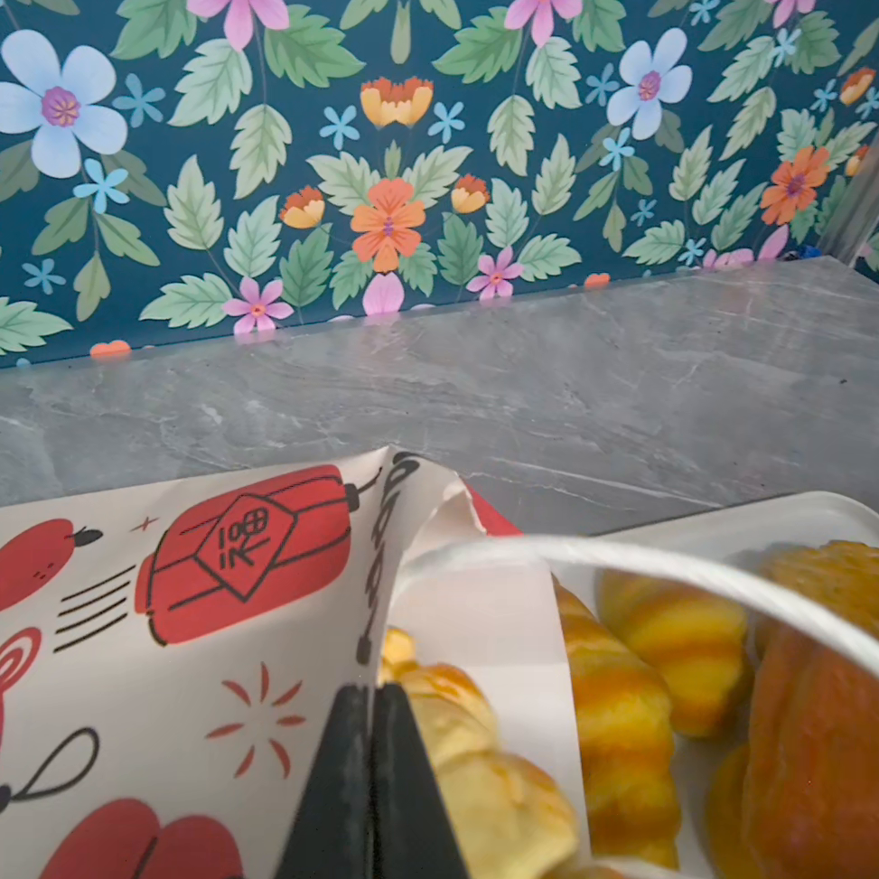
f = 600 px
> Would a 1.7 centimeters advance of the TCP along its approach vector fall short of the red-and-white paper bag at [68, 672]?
Yes.
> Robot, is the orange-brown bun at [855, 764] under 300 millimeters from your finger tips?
Yes.
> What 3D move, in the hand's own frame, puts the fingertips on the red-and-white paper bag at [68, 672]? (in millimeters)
Left: 70 millimeters, down: 33 millimeters, forward: 37 millimeters.
